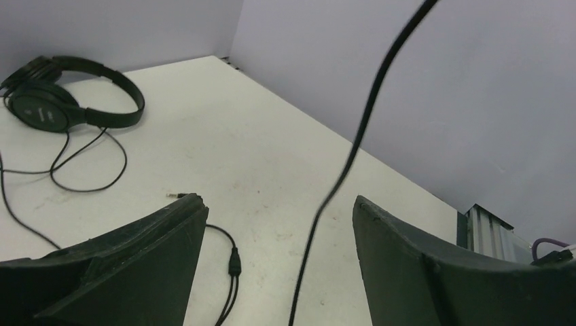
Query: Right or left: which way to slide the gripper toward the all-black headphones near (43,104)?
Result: left
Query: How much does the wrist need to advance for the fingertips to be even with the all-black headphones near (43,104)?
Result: 205 mm
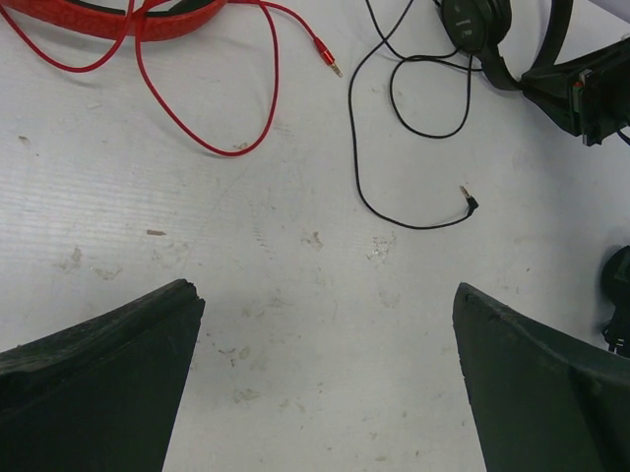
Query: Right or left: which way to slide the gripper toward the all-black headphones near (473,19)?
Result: right
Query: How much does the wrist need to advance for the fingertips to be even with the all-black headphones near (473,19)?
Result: 350 mm
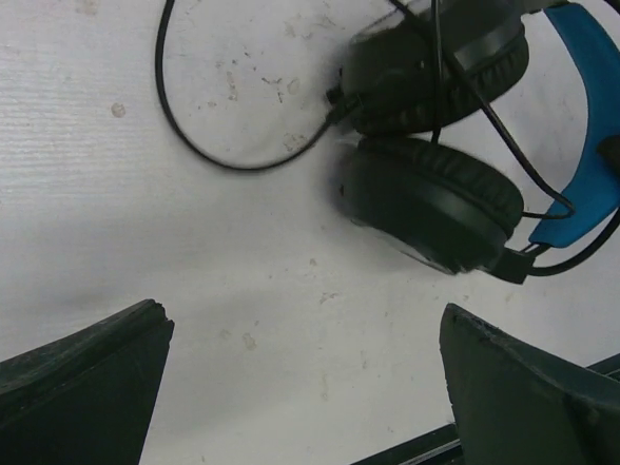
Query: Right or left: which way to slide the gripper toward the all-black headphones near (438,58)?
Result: right
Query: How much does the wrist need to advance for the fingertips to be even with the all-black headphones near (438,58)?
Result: 125 mm
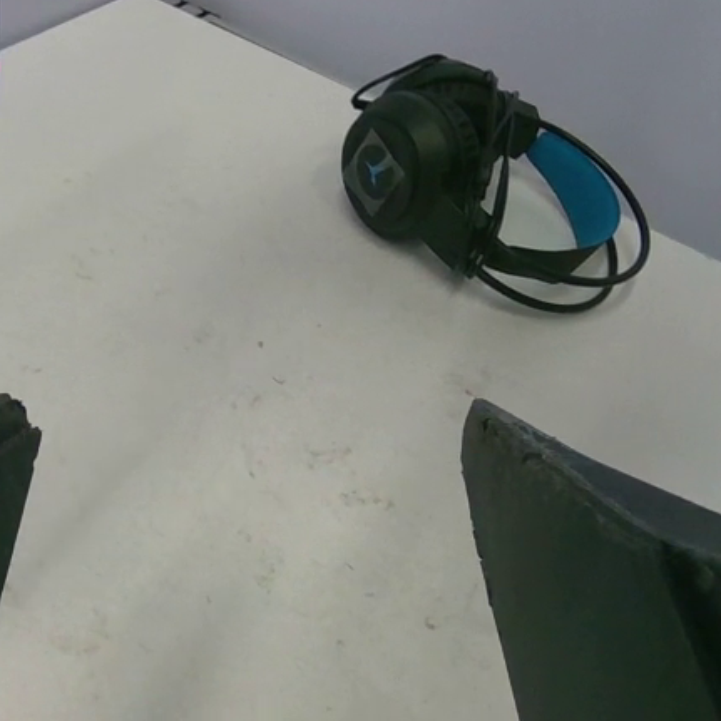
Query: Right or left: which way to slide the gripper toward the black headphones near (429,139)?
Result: right
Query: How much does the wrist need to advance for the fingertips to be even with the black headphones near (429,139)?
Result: 305 mm
